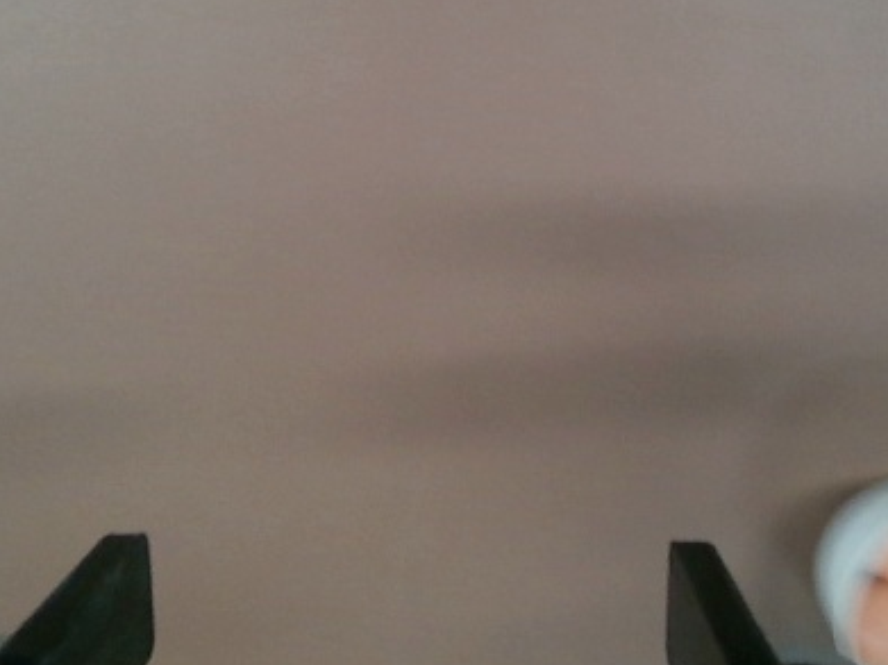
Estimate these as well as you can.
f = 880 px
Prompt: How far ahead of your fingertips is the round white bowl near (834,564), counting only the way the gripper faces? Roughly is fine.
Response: 0.26 meters

